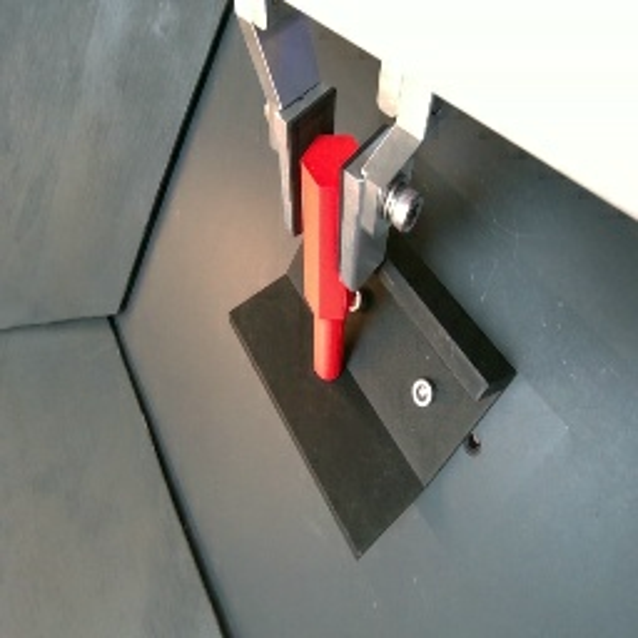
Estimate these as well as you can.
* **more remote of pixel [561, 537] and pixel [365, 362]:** pixel [365, 362]
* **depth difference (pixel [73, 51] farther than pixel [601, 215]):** 14.4 centimeters
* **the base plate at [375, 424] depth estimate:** 19.7 centimeters
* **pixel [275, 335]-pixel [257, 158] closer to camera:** pixel [275, 335]
